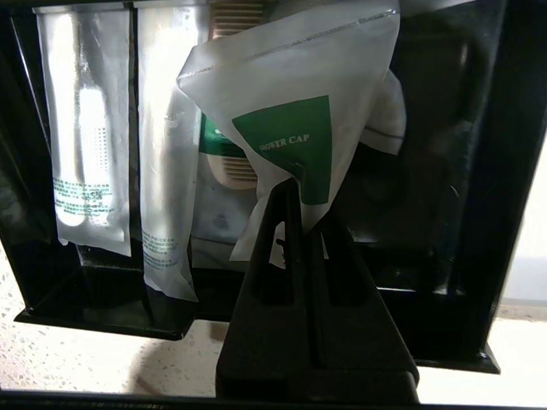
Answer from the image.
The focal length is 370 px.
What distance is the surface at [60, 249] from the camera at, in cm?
19 centimetres.
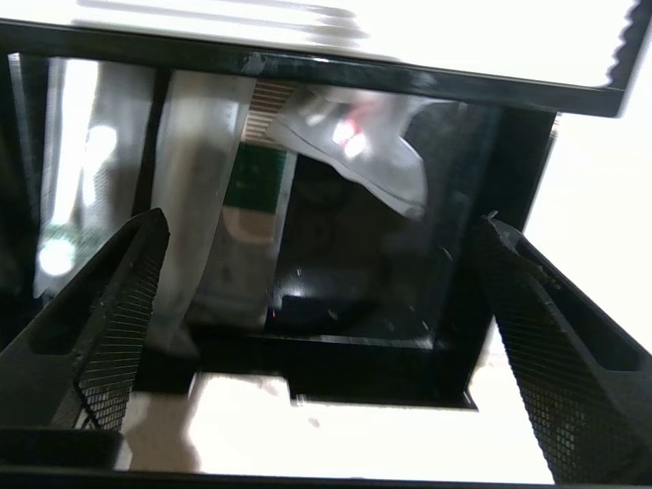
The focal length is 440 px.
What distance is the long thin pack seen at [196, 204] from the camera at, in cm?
17 centimetres.
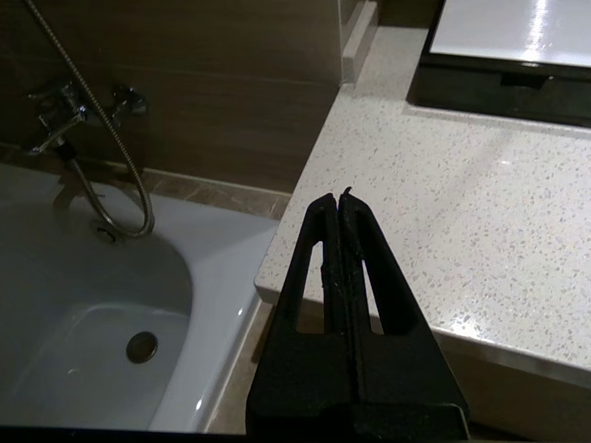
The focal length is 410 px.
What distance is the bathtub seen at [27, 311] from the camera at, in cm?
88 centimetres.
